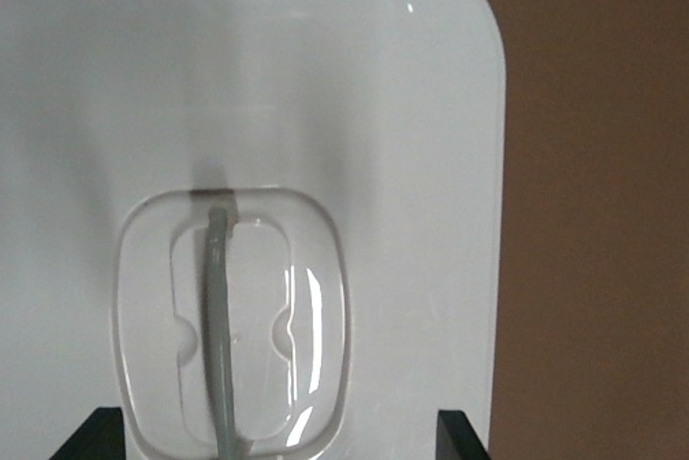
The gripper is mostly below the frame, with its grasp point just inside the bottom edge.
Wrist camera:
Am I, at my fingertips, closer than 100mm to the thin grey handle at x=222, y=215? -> Yes
